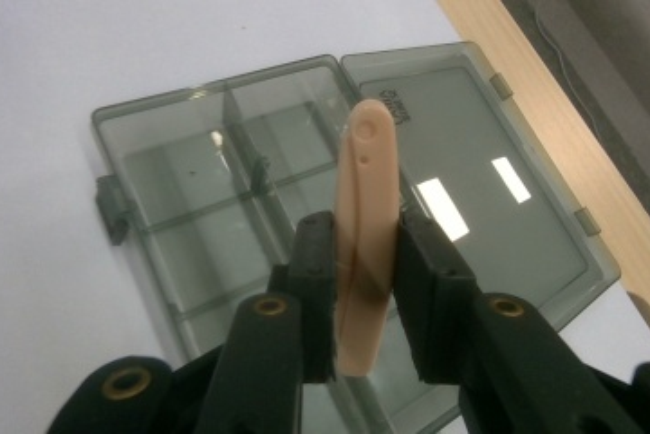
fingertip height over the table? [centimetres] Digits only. 11.8
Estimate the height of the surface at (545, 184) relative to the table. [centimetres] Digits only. 2.1
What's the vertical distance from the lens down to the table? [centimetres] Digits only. 21.9
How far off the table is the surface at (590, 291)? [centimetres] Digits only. 2.9
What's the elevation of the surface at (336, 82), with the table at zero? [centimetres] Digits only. 3.7
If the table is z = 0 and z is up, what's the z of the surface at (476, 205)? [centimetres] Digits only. 1.5
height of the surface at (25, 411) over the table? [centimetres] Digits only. 0.0
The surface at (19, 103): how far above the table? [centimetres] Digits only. 0.0
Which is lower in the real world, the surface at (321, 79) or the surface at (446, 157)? surface at (446, 157)
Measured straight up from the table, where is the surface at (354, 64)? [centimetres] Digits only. 3.2
